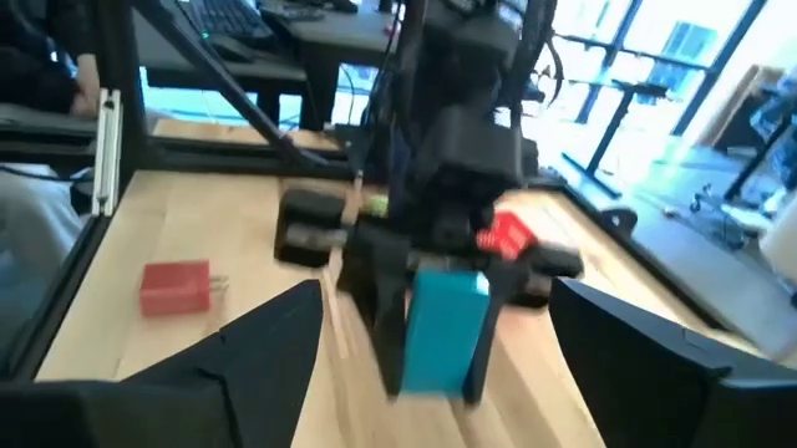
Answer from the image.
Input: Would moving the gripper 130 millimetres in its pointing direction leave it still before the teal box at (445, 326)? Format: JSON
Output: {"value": false}
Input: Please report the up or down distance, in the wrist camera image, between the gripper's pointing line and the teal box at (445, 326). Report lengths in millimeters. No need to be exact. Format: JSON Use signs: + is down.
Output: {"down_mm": 58}
